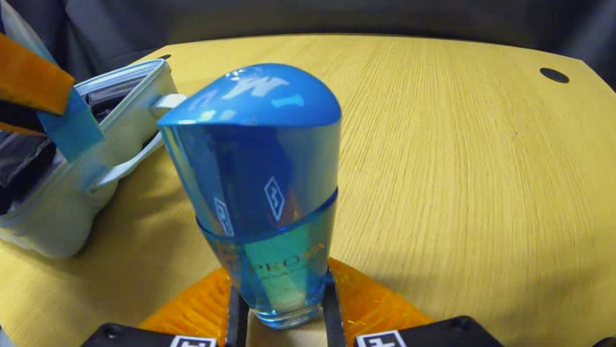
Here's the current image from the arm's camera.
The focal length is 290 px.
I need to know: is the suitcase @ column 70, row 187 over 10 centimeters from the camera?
Yep.

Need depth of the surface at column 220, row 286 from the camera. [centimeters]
It's about 11.6 centimeters away.

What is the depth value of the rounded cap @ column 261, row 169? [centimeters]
About 6.1 centimeters.

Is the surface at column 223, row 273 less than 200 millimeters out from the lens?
Yep.

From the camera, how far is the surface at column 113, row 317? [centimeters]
About 14.4 centimeters from the camera.

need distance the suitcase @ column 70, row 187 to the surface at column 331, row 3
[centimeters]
58.4 centimeters

